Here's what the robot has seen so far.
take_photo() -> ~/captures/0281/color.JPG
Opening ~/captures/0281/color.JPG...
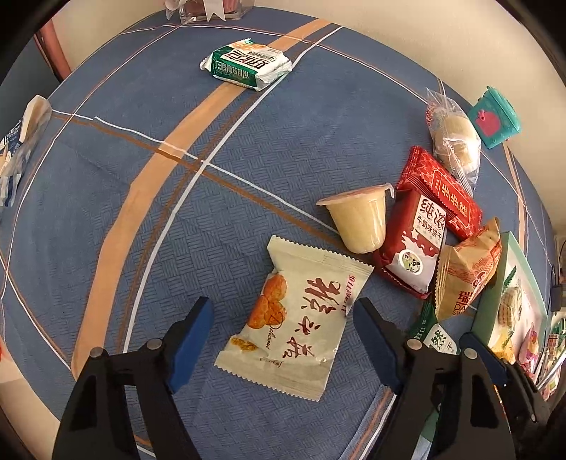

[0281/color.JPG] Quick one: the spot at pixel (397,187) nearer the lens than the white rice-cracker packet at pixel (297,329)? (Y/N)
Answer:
N
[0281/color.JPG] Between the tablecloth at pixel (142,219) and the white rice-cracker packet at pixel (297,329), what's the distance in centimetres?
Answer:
The white rice-cracker packet at pixel (297,329) lies at a distance from the tablecloth at pixel (142,219) of about 12.1cm.
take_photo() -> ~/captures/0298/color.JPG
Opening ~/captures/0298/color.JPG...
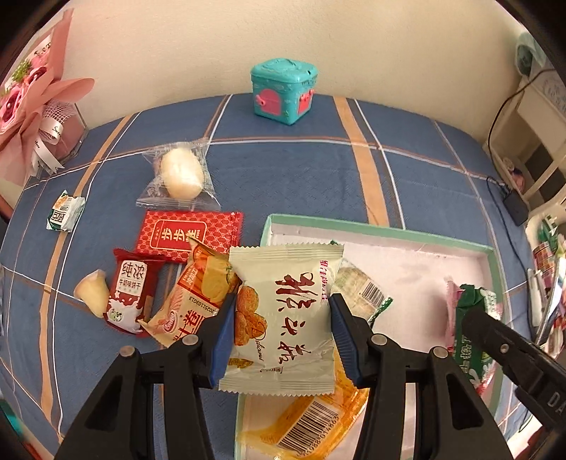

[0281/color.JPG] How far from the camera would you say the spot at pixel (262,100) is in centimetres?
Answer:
The spot at pixel (262,100) sits 15.7cm from the camera.
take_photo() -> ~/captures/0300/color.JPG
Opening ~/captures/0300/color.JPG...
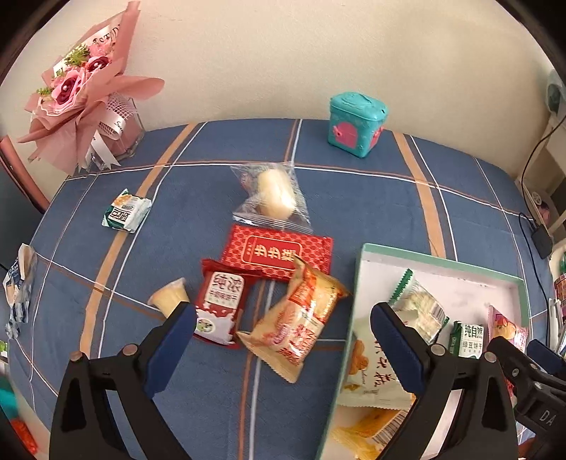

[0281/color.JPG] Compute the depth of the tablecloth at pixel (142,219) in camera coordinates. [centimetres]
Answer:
The tablecloth at pixel (142,219) appears at a camera distance of 12.5cm.
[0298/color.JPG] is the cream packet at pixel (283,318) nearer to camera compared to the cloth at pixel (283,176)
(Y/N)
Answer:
Y
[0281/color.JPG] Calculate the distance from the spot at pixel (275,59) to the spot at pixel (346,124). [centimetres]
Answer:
Straight-line distance, the spot at pixel (275,59) to the spot at pixel (346,124): 8.9cm.
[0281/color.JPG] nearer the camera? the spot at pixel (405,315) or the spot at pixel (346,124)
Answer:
Between the spot at pixel (405,315) and the spot at pixel (346,124), the one more in the foreground is the spot at pixel (405,315).
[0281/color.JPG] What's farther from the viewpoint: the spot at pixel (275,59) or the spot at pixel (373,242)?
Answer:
Of the spot at pixel (275,59) and the spot at pixel (373,242), the one sitting further away is the spot at pixel (275,59).
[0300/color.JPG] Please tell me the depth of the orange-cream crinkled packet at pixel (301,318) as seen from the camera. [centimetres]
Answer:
Seen from the camera, the orange-cream crinkled packet at pixel (301,318) lies at a depth of 16.3cm.
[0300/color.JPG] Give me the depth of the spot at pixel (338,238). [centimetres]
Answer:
The spot at pixel (338,238) is at a depth of 23.8cm.
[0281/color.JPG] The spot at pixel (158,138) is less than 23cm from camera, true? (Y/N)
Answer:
Y
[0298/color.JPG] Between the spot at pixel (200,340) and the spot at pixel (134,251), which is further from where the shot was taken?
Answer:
Measured from the camera, the farther of the spot at pixel (134,251) and the spot at pixel (200,340) is the spot at pixel (134,251).
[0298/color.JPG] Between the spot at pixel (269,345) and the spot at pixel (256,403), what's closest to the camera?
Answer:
When the spot at pixel (269,345) and the spot at pixel (256,403) are compared by distance to the camera, the closer is the spot at pixel (269,345).
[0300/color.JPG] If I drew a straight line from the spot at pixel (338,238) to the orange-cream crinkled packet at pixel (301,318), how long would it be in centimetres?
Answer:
The orange-cream crinkled packet at pixel (301,318) lies at a distance from the spot at pixel (338,238) of about 11.0cm.
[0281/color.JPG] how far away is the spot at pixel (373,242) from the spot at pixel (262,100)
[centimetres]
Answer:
distance from the spot at pixel (262,100) to the spot at pixel (373,242) is roughly 14.5cm
